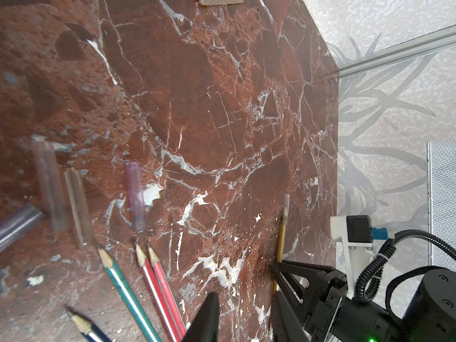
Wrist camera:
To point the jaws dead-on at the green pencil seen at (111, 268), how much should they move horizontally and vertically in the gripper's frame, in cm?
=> Shift 9.0 cm to the left and 2.3 cm down.
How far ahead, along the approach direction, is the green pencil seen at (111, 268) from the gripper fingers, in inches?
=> 1.5 in more.
